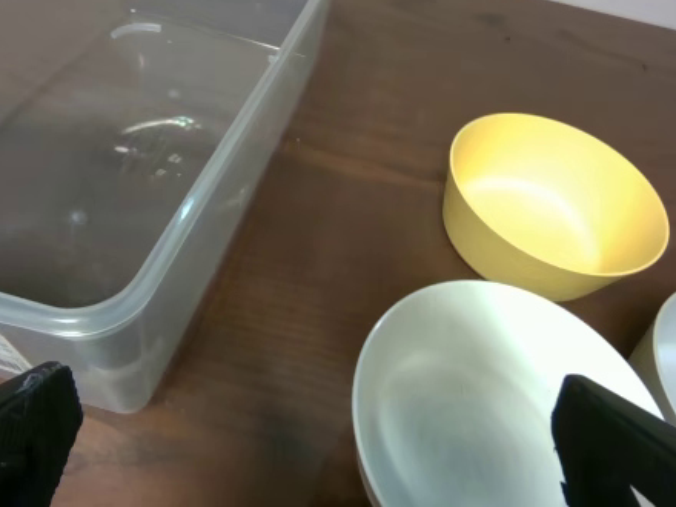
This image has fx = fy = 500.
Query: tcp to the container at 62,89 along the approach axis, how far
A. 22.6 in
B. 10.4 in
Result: B. 10.4 in
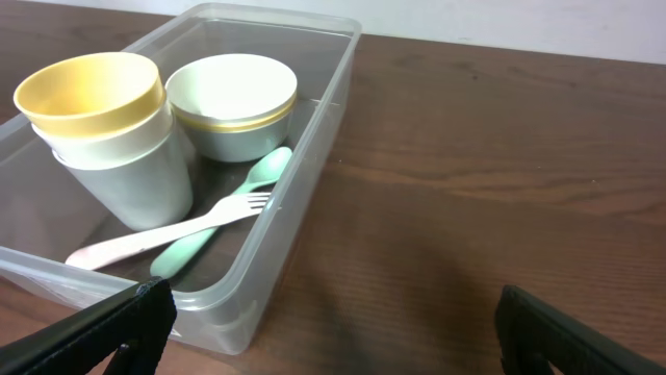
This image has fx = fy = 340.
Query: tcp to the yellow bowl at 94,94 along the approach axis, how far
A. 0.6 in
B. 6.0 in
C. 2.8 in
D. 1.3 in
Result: B. 6.0 in
